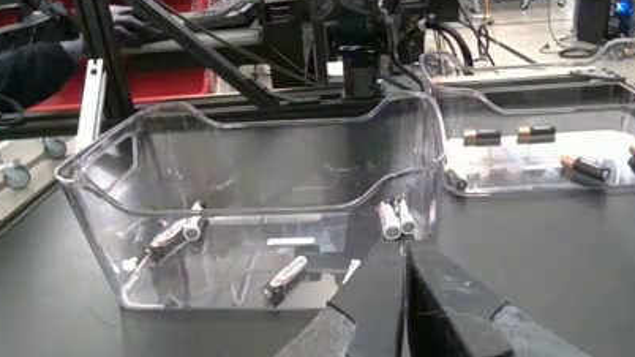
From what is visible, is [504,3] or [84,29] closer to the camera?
[84,29]

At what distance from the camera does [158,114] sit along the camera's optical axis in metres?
0.467

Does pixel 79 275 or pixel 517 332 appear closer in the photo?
pixel 517 332

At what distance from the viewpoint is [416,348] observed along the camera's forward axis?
8.8 centimetres

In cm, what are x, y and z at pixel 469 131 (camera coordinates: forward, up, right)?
(62.0, 5.7, 18.8)

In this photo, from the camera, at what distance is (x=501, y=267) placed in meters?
0.373

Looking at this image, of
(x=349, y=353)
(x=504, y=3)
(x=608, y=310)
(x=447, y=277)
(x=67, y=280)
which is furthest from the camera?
(x=504, y=3)

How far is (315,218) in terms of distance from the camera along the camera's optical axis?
1.081 ft

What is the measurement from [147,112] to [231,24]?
2.964ft

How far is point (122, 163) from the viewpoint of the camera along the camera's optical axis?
0.417m

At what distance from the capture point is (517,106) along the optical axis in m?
0.729

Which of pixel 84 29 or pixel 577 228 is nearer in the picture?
pixel 577 228

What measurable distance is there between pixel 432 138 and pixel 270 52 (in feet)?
2.742

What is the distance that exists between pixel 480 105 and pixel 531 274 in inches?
15.88

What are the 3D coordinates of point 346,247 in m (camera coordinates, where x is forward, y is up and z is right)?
(0.338, -0.045, 0.020)

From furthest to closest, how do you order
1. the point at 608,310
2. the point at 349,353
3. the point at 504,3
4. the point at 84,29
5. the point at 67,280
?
the point at 504,3 > the point at 84,29 > the point at 67,280 > the point at 608,310 > the point at 349,353

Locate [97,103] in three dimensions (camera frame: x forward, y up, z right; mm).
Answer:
(695, 99, -289)

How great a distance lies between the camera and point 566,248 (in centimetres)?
38.9

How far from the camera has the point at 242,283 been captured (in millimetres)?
366

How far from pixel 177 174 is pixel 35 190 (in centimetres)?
22.8

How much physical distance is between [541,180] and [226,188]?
0.306 meters

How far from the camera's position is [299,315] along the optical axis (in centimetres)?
35.2

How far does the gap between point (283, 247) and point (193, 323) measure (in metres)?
0.084
